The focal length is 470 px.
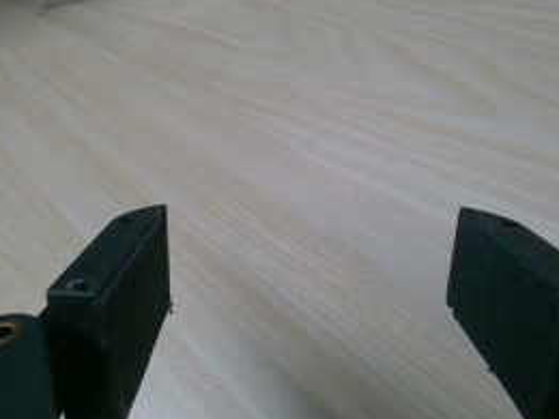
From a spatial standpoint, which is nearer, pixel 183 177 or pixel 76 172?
pixel 183 177

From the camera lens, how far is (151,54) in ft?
0.85

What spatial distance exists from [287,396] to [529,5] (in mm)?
186

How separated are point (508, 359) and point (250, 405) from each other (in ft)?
0.24

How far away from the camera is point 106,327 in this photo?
0.215 feet

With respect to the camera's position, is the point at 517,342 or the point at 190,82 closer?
the point at 517,342

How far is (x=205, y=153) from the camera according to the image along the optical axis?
0.645ft

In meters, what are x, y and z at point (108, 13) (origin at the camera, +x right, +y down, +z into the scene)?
(-0.114, -0.130, 0.305)

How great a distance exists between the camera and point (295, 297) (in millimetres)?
146

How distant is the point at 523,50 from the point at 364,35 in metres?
0.07

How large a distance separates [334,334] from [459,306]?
45mm

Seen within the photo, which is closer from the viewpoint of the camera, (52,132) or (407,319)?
(407,319)

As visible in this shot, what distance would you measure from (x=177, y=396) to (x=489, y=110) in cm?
14.3

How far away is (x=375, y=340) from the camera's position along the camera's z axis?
131 mm

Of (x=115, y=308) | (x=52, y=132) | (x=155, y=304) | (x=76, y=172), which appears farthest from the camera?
(x=52, y=132)

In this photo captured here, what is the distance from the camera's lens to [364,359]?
0.424 ft

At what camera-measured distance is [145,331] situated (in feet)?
0.28

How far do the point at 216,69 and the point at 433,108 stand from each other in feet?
0.36

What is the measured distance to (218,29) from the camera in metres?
0.25

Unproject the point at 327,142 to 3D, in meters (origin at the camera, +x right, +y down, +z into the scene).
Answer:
(0.019, -0.026, 0.182)

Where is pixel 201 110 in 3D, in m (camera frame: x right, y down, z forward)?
(-0.037, -0.046, 0.215)

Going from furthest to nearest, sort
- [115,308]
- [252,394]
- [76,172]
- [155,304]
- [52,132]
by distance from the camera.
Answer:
[52,132], [76,172], [252,394], [155,304], [115,308]

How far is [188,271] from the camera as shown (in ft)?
0.53
